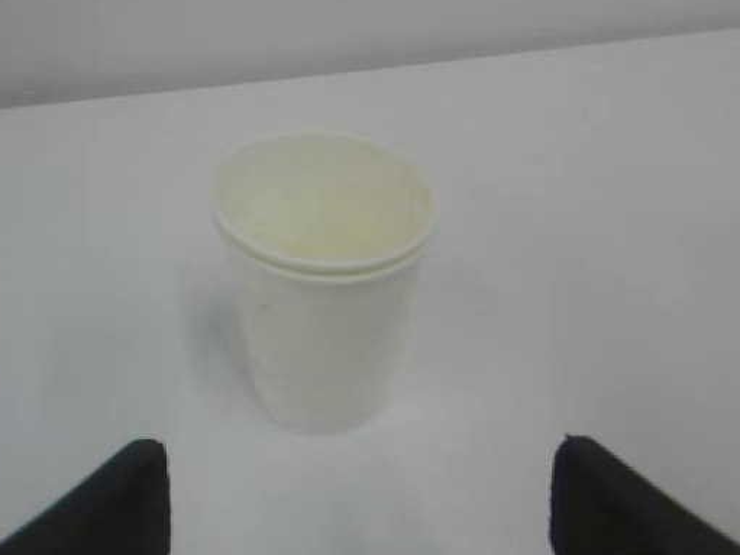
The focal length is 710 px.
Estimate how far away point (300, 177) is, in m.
0.235
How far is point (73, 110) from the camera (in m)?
0.415
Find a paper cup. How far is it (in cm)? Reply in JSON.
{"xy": [323, 290], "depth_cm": 19.2}
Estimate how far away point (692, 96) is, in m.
0.459
